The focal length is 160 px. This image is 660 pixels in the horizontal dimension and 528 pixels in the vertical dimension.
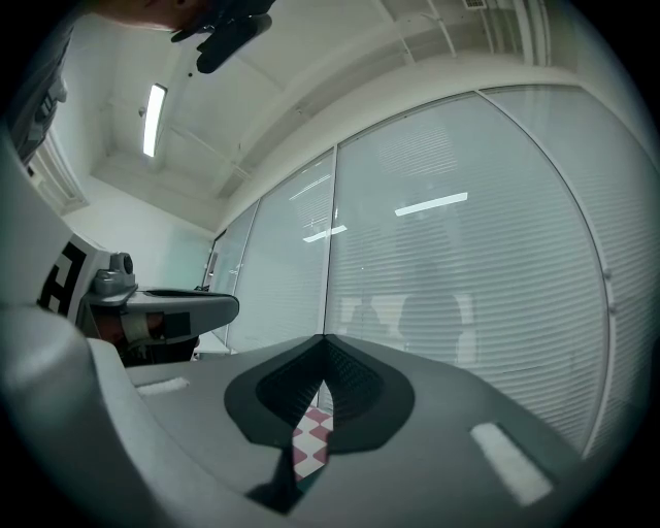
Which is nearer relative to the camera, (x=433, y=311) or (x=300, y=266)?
(x=433, y=311)

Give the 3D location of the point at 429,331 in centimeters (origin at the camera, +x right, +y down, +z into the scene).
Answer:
(29.9, 21.4, 40.2)

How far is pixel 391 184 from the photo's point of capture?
0.638 metres

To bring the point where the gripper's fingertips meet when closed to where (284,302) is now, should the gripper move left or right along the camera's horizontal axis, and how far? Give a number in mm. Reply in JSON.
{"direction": "left", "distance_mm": 250}

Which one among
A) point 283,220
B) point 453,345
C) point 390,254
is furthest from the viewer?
point 283,220

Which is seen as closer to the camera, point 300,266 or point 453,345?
point 453,345

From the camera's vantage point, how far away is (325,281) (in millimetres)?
701

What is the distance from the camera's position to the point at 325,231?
0.798 metres

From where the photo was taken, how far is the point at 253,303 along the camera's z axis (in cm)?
102.2

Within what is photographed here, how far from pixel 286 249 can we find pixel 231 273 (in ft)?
2.975

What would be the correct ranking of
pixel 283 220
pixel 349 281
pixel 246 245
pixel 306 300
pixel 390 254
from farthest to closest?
pixel 246 245 > pixel 283 220 > pixel 306 300 > pixel 349 281 > pixel 390 254

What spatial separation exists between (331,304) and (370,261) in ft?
0.809

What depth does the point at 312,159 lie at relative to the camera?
1.134m

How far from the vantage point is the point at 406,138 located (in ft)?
2.130

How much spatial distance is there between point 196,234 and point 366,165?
10.565 feet

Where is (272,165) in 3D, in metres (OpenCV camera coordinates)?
(-0.727, -1.204, 1.722)

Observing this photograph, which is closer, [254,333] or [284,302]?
[284,302]

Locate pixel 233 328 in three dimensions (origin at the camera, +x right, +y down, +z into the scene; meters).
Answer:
(-0.801, 0.560, 1.110)

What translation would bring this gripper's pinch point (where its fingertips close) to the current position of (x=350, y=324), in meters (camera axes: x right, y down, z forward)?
(0.083, 0.191, 0.466)

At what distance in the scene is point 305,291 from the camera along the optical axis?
0.758 meters

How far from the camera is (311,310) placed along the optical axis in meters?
0.700

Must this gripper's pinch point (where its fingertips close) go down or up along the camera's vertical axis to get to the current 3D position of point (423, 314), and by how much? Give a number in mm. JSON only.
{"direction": "down", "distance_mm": 113}

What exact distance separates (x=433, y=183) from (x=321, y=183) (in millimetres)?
681

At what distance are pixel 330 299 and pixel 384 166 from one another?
697 mm

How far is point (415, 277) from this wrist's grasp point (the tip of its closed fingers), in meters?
0.471

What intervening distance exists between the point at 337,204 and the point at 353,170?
23.7cm

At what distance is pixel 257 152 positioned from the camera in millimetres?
2040
